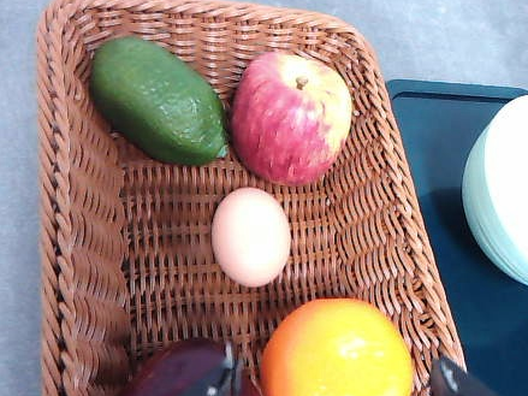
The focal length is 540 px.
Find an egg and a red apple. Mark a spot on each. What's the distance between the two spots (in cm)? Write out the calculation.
Egg: pixel (251, 236), depth ≈ 29.6 cm
Red apple: pixel (292, 117), depth ≈ 30.0 cm
Gap across the image ≈ 6.9 cm
Depth gap = 30.0 - 29.6 = 0.4 cm
Straight-line distance = √(gap across the image² + depth gap²) = √(6.9² + 0.4²) = 6.9 cm
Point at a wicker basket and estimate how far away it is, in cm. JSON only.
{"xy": [57, 256], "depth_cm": 24.5}
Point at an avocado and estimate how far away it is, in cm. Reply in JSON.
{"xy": [159, 100], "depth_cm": 29.6}
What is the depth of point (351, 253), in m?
0.347
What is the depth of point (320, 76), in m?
0.322
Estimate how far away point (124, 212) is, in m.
0.320
